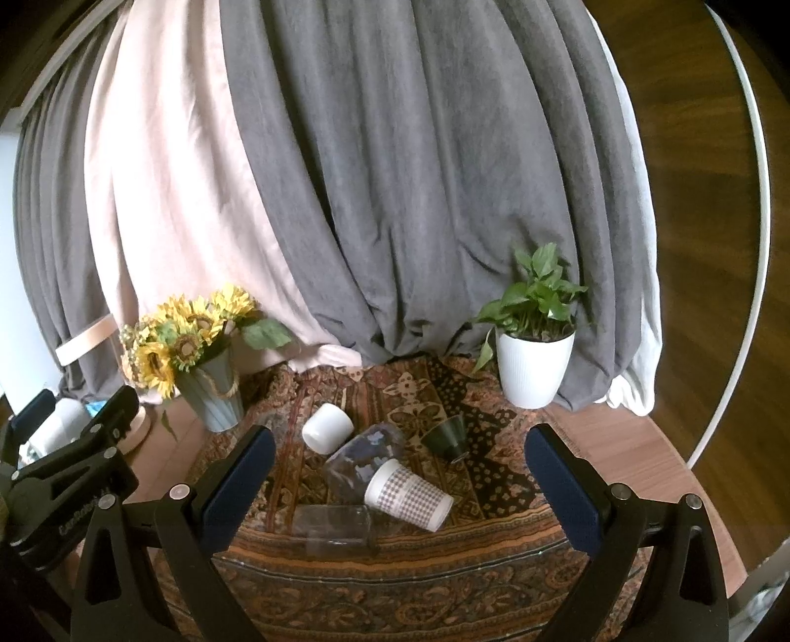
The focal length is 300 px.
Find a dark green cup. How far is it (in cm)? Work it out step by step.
Pixel: (445, 440)
Endpoints: (432, 452), (466, 432)
Span in the image = √((466 - 432)² + (452 - 432)²) = 39 px
Real span ≈ 5.7 cm
Distance from the camera = focal length × real span / span in the image = 300 × 5.7 / 39 = 43.8 cm
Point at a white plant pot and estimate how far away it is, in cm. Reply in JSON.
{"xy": [531, 366], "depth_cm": 44.8}
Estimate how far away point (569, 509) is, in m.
0.066
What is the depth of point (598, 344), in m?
0.416
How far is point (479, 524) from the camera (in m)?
0.321
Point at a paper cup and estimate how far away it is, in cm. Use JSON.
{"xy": [396, 491], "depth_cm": 32.5}
